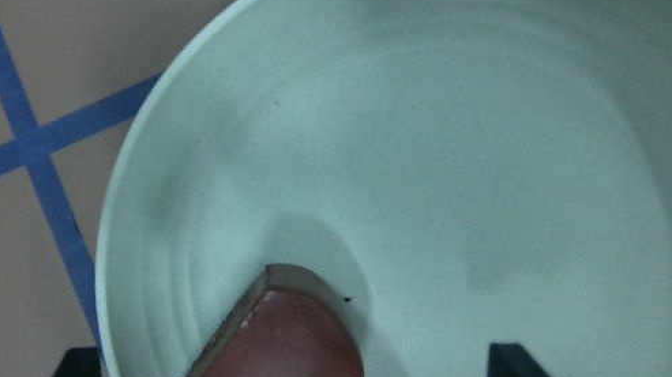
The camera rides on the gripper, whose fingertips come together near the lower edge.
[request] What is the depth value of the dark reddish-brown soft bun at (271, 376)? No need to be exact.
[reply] 17cm
